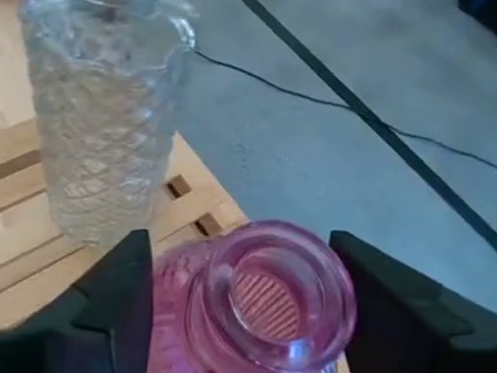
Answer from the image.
Operator: what is distance of the pink vase at (242,320) to the camera
Robot: Roughly 0.083 m from the viewpoint.
